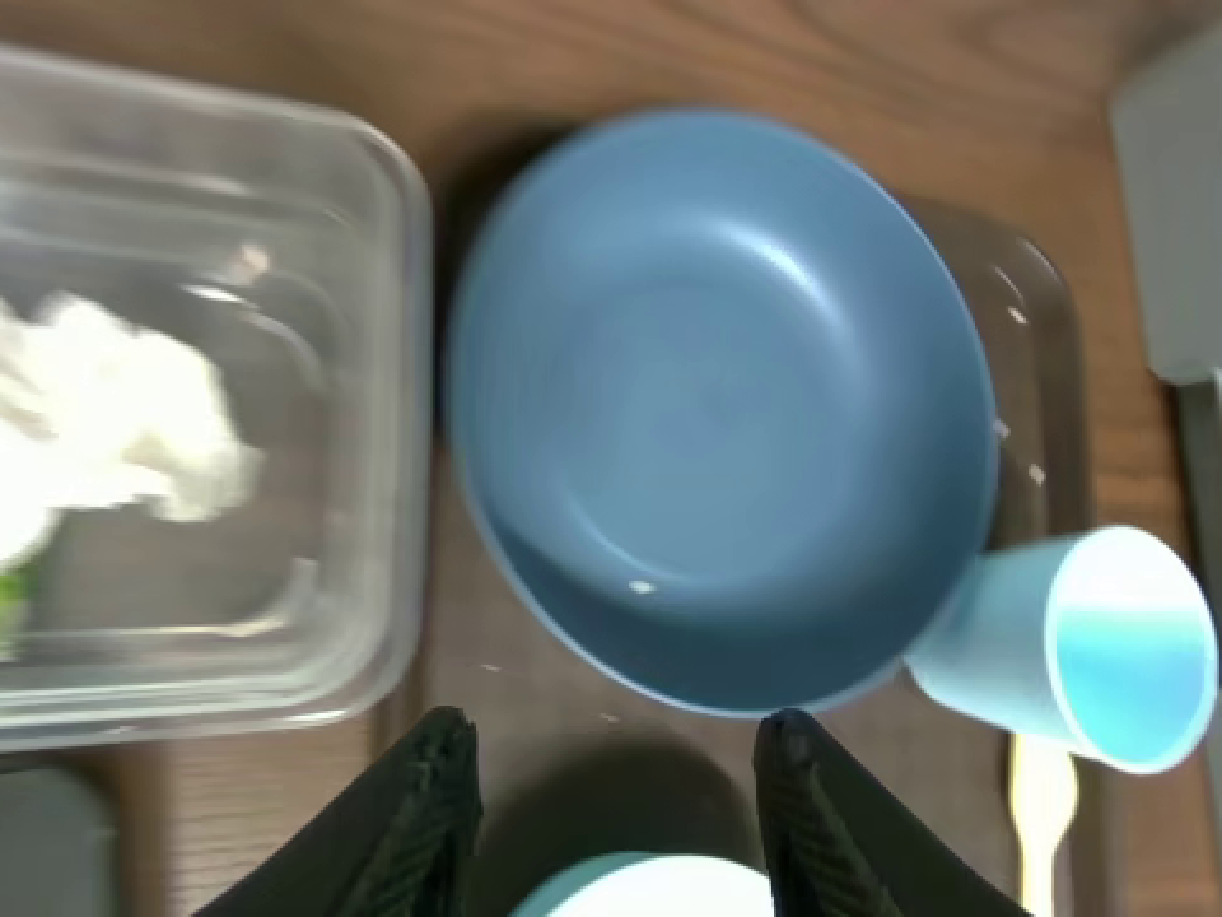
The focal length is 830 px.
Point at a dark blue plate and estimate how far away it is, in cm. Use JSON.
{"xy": [724, 441], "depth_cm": 31.8}
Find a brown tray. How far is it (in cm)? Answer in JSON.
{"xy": [617, 773], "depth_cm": 28.6}
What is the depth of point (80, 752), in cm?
23.3
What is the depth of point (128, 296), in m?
0.253
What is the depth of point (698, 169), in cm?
30.0
